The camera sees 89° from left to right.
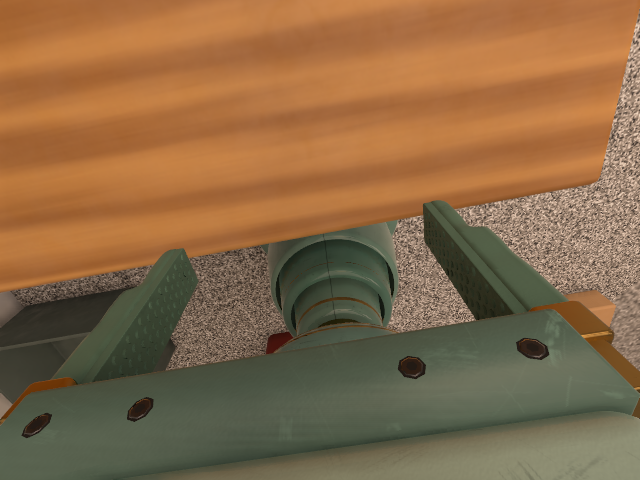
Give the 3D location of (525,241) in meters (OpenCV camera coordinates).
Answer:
(0.861, 0.006, 1.355)

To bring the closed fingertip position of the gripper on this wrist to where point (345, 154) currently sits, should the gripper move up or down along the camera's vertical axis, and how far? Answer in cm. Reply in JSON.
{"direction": "up", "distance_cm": 8.3}

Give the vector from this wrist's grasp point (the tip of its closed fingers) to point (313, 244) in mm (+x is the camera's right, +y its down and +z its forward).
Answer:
(-8, 8, 579)

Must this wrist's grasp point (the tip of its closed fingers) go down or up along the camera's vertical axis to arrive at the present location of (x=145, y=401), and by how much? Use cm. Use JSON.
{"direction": "down", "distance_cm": 2.9}

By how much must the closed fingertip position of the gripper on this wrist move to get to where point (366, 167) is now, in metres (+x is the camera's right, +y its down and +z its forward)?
(0.052, -0.073, 0.163)

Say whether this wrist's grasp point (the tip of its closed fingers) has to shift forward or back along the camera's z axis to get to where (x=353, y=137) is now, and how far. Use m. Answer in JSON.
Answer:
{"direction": "forward", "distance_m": 0.149}

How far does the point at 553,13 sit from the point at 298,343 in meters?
0.439

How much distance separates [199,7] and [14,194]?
10.05 inches

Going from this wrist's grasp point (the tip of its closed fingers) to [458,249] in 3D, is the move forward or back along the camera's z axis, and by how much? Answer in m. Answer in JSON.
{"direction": "back", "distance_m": 0.043}

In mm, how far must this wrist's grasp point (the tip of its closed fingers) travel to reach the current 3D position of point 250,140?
184

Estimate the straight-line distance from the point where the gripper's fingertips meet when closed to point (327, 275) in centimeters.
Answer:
50.5

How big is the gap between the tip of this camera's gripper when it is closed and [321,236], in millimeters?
559

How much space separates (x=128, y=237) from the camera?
34.3 cm

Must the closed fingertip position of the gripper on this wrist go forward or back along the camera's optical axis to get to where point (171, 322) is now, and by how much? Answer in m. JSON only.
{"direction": "back", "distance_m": 0.023}

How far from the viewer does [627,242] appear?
1373 mm

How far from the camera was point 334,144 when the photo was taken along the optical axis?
0.996 feet

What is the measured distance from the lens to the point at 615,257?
140.8 cm

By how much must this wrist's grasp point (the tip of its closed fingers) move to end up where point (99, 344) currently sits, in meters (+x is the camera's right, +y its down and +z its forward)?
(-0.060, 0.030, -0.054)

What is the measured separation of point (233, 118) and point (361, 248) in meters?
0.484

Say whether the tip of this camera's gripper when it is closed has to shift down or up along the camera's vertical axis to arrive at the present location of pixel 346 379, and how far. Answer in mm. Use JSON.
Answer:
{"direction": "down", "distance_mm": 23}
